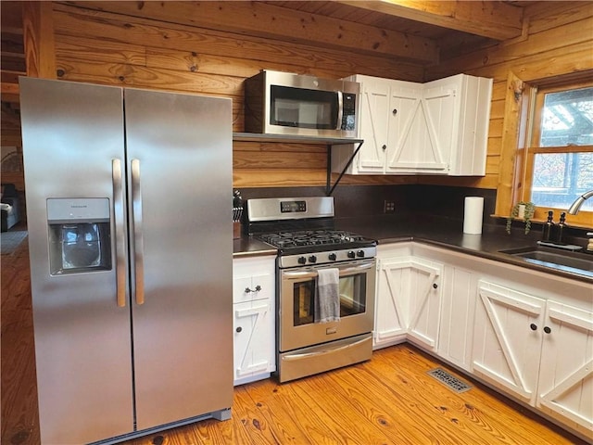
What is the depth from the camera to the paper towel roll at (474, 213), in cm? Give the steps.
Opposite edges: (474, 196), (472, 235)
True size parallel to the image plane ≈ 29.0 cm
Size in the image = √((474 - 472)² + (235 - 196)²) = 39 px
Focal length ≈ 390 px
Distance = focal length · true size / size in the image = 390 · 29.0 / 39 = 290.0 cm
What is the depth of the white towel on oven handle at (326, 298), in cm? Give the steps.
Opposite edges: (327, 268), (327, 322)
True size parallel to the image plane ≈ 34.0 cm
Size in the image = 322 - 268 = 54 px
Distance = focal length · true size / size in the image = 390 · 34.0 / 54 = 245.6 cm
